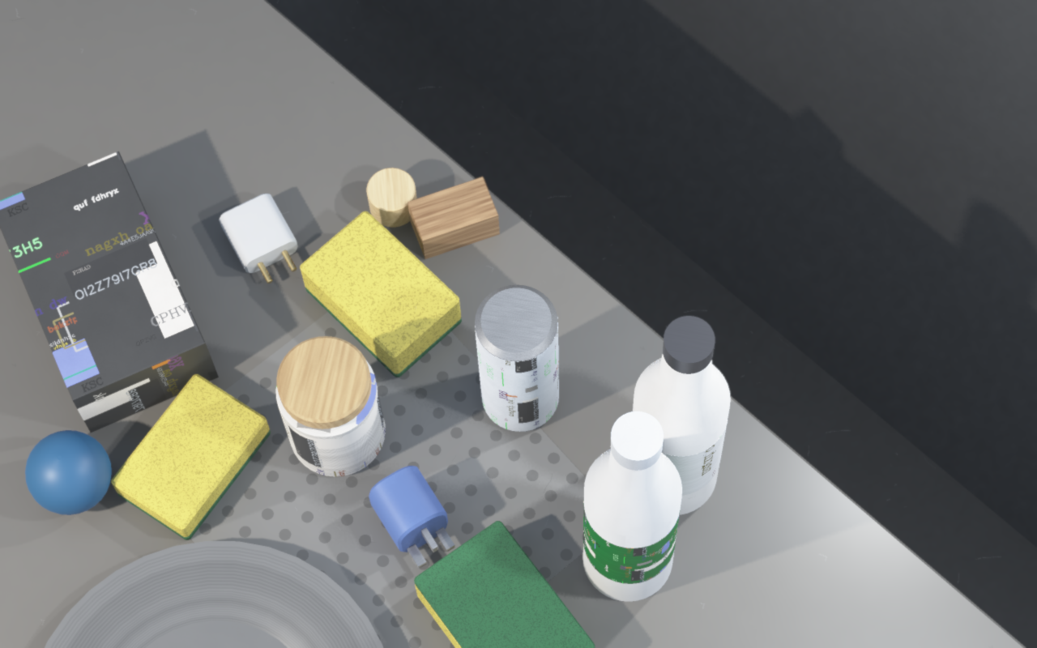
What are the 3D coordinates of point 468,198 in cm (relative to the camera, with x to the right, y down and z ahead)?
(-3.5, -8.9, 155.6)

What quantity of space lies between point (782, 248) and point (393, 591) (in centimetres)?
76.1

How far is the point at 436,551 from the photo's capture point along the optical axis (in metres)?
1.486

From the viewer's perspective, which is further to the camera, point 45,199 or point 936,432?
point 936,432

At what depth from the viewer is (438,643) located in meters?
1.460

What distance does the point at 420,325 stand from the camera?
1.510 metres

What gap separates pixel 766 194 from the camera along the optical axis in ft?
6.726

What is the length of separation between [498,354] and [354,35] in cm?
108.8

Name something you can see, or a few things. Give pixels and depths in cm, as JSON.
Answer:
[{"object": "can", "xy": [518, 357], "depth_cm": 139.8}, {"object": "jar", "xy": [330, 406], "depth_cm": 141.9}]

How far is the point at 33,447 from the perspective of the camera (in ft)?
4.994

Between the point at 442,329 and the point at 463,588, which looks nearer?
the point at 463,588

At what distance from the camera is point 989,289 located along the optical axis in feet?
6.086

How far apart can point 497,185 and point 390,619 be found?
943mm

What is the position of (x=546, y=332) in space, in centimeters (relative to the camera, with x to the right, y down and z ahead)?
(1.8, 0.5, 140.2)

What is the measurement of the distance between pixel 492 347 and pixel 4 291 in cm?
38.9

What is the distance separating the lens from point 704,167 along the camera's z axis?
211.1 centimetres

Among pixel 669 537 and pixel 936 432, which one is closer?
pixel 669 537

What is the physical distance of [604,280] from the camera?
229.6cm
